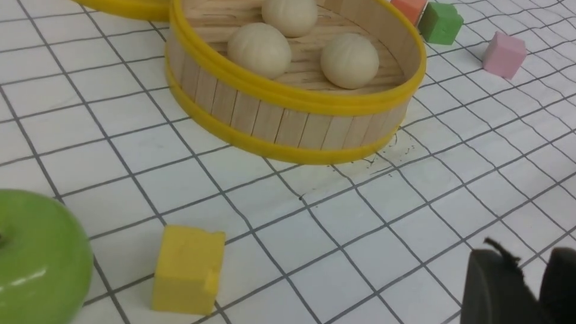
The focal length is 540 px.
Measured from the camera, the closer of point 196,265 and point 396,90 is point 196,265.
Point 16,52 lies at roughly forty-four centimetres from the camera.
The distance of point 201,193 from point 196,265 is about nine centimetres.
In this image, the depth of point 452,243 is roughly forty centimetres.
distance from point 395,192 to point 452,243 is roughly six centimetres
